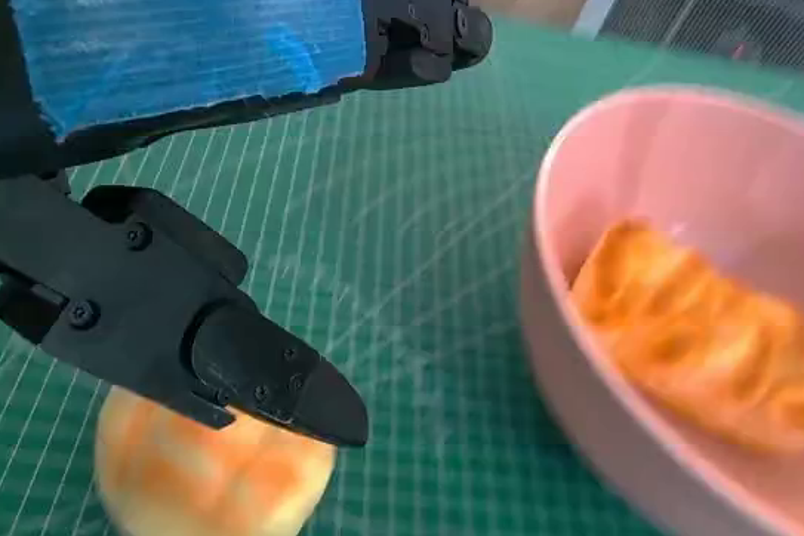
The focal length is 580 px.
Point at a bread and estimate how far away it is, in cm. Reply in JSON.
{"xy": [176, 478], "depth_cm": 16.6}
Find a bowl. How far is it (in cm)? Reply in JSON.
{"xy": [733, 175], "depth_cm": 27.7}
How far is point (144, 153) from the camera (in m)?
0.304
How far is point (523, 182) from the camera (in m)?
0.342
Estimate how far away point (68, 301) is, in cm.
7.7
